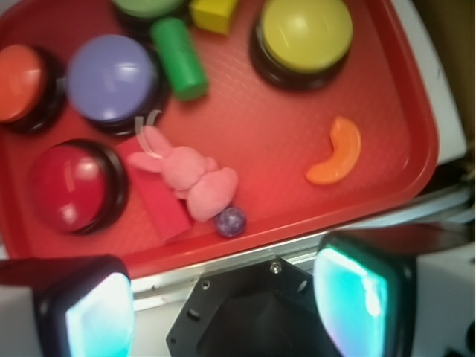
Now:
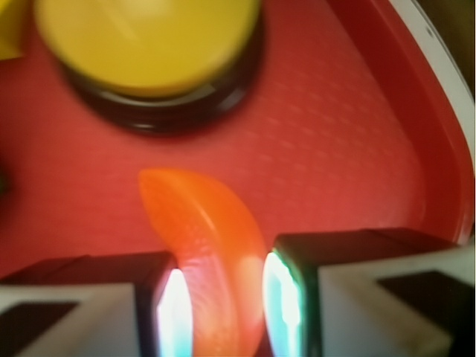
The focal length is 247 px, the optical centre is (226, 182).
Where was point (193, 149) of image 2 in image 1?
[296, 101]
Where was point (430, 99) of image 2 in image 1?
[419, 104]
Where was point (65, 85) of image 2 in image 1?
[244, 56]
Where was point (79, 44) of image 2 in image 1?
[275, 44]
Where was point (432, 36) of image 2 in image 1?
[437, 74]
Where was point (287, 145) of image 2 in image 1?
[341, 110]
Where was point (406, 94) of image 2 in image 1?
[408, 99]
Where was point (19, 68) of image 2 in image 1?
[222, 42]
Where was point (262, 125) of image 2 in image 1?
[331, 98]
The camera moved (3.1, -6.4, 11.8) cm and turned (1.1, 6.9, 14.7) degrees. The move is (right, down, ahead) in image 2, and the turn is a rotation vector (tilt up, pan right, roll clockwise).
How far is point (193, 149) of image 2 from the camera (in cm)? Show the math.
Match in image 1: (296, 101)
Lens distortion: small
Corrected for the turn = (296, 101) rotated by (-1.1, -6.9, -14.7) degrees = (243, 97)
Disparity in y = 97 - 149 = -52 px
Pixels from centre = 97 - 182 = -85 px
Depth = (focal length · move down - pixels from centre · move ahead) / disparity = (247 · (-6.4) - (-85) · 11.8) / (-52) = (-1580.8 - (-1003)) / (-52) = -577.8 / (-52) = 11.1 cm
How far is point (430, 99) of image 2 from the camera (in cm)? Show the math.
Match in image 1: (419, 104)
Lens distortion: too large to triangulate
Depth by eye ≈ 9.8 cm
